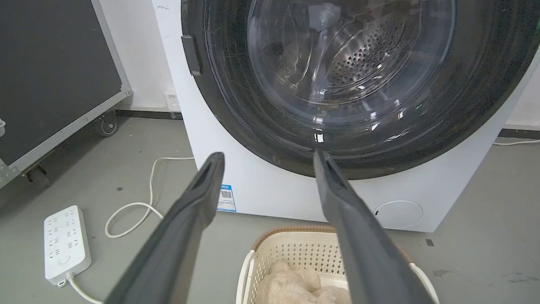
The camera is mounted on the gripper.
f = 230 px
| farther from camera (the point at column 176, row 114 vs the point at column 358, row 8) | the point at column 176, row 114 |
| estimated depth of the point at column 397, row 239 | 586 mm |
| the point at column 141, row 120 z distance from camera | 1192 mm |
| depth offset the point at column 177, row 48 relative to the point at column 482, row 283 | -108 mm |
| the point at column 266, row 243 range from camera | 451 mm |
